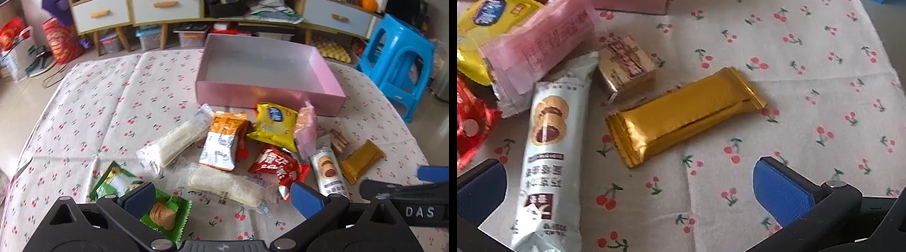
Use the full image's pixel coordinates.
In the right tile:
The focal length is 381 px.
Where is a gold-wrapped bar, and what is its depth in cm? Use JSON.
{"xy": [681, 116], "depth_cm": 24.1}
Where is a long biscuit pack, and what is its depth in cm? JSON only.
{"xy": [554, 152], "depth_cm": 20.8}
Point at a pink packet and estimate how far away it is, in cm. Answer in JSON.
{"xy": [543, 45], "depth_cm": 24.1}
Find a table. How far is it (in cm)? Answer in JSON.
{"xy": [808, 5], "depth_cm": 32.5}
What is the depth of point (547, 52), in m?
0.243
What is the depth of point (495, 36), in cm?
24.9
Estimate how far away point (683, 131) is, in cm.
23.8
